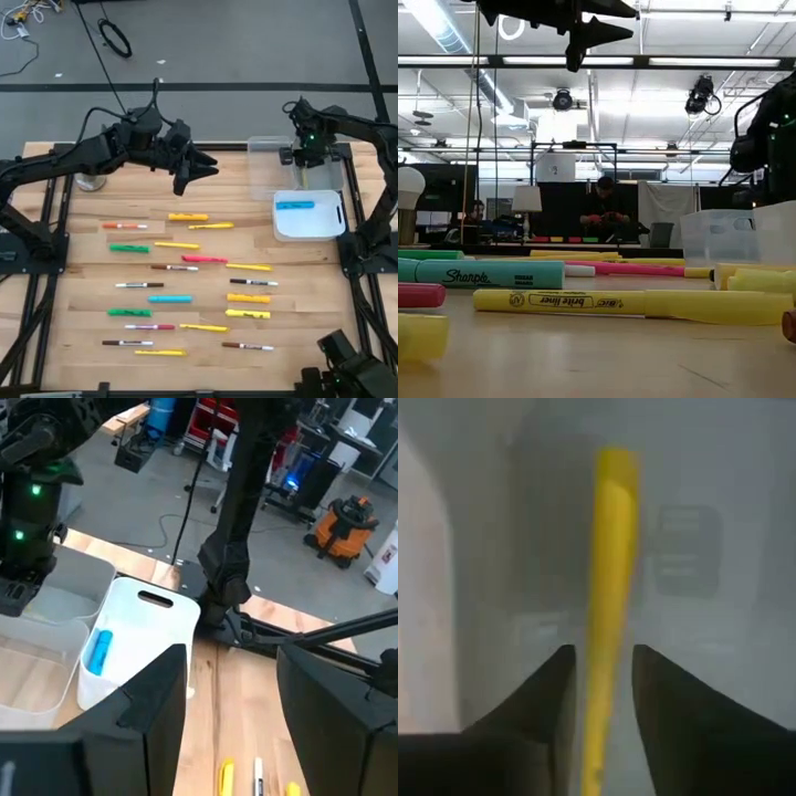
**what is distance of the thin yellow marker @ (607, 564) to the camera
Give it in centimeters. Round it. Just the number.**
12

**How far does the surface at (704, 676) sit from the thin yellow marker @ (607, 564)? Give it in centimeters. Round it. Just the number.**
6

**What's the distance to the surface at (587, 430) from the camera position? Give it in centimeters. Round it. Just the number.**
11

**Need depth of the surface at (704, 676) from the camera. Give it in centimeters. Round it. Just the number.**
15

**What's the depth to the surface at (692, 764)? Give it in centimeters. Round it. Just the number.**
7

